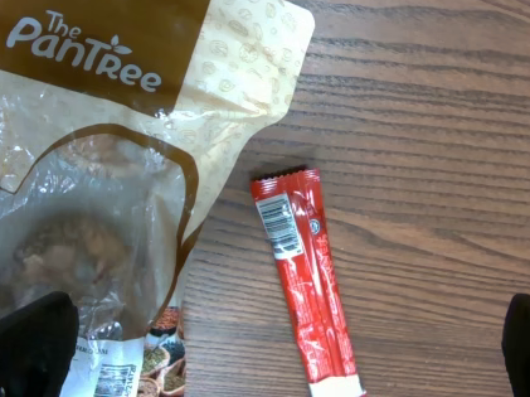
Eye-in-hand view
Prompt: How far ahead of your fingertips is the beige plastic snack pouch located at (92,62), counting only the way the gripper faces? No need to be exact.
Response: 8 cm

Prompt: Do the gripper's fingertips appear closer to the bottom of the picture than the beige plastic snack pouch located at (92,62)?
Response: yes

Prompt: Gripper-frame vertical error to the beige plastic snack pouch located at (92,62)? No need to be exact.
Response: 4 cm up

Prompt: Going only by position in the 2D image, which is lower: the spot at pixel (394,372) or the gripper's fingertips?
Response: the spot at pixel (394,372)

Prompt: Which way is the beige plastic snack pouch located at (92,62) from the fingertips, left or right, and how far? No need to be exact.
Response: 7 cm left

